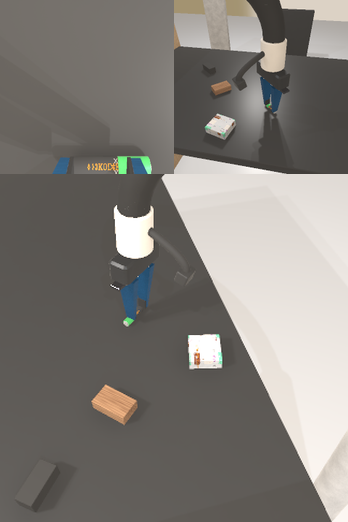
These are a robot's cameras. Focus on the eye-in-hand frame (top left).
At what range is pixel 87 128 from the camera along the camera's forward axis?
15.9cm

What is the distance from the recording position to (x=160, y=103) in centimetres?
15.1

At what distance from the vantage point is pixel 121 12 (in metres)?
0.132

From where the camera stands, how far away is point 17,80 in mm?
148
